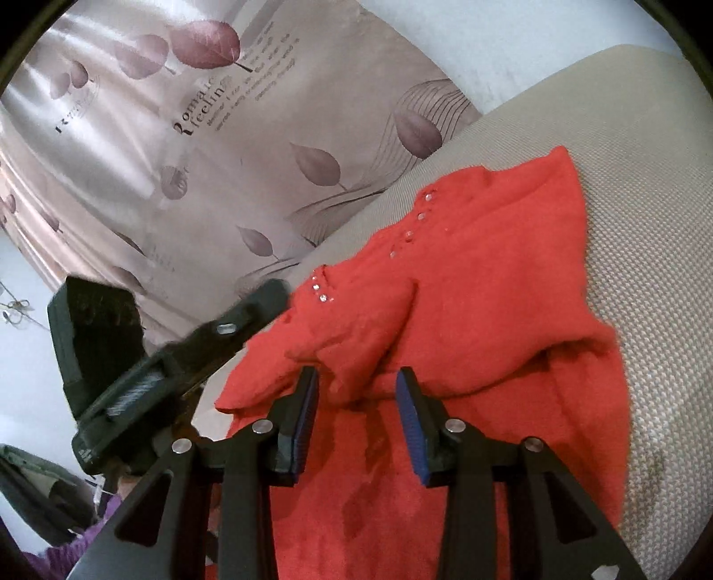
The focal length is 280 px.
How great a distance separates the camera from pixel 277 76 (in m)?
0.270

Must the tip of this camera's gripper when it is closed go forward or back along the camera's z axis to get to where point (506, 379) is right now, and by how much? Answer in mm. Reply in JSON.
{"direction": "back", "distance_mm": 26}

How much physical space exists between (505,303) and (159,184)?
2.020 ft

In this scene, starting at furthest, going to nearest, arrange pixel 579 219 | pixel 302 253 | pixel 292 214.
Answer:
pixel 302 253 > pixel 292 214 > pixel 579 219

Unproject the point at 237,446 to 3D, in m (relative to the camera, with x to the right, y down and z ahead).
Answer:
(-0.035, 0.042, 0.067)

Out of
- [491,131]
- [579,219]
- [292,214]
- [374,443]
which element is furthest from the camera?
[292,214]

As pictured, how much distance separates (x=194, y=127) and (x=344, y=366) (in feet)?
1.263

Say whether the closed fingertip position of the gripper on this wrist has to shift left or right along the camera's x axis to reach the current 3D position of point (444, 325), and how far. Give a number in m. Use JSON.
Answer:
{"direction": "right", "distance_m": 0.047}

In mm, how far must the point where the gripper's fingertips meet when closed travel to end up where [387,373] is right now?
30

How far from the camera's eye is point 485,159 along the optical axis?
224 mm

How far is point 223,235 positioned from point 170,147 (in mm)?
226

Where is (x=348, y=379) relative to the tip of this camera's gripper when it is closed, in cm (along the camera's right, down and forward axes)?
(-0.5, 0.9, 2.7)

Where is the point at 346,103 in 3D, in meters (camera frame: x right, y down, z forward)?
(-0.012, -0.270, 0.302)

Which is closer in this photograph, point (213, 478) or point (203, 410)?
point (213, 478)

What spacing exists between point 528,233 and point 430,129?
11.42 inches

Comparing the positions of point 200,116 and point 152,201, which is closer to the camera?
point 200,116

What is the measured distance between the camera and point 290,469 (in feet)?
0.216

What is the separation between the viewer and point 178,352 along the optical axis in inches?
4.08

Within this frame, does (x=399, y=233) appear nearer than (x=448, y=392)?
No

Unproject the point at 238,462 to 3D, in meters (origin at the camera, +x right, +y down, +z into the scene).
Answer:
(-0.032, 0.044, 0.061)

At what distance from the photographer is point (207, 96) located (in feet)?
0.841

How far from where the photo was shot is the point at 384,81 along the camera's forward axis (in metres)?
0.274

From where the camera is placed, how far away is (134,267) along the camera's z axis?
1.859 feet

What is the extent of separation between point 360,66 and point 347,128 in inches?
3.81

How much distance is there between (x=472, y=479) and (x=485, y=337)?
0.073 meters

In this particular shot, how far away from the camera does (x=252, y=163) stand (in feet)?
1.165

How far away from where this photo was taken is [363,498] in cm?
11.7
